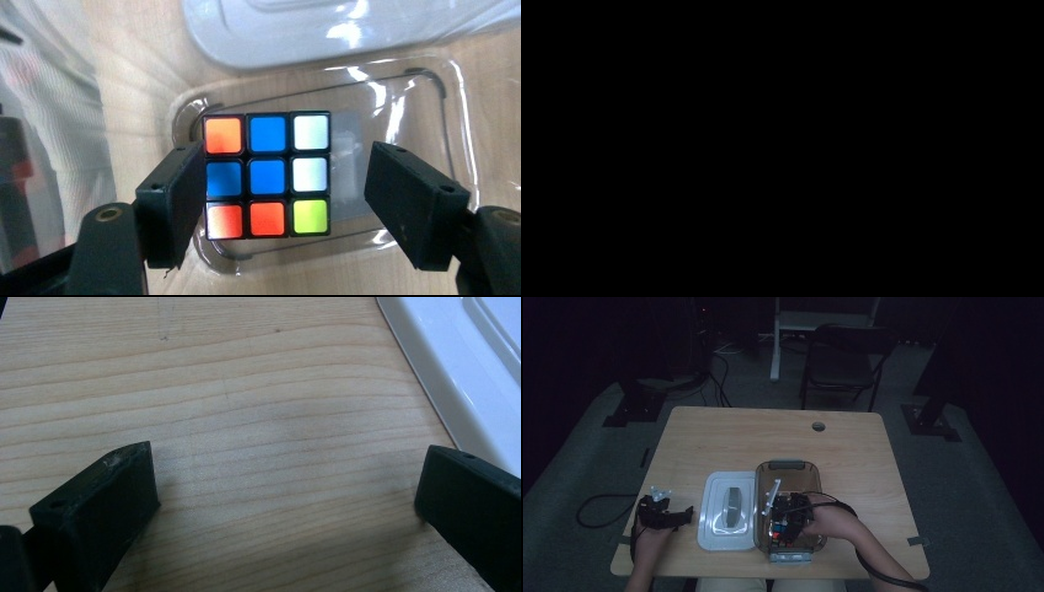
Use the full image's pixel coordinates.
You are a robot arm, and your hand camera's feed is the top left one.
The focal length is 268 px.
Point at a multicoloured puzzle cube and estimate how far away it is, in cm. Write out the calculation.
Location: (267, 176)
Opposite edges: (266, 113), (269, 236)
Span in the image = √((269 − 266)² + (236 − 113)²) = 123 px
Physical span ≈ 6.8 cm
Depth = focal length × physical span / span in the image = 268 × 6.8 / 123 = 14.8 cm
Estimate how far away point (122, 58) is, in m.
0.173
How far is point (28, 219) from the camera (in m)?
0.182
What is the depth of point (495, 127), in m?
0.182
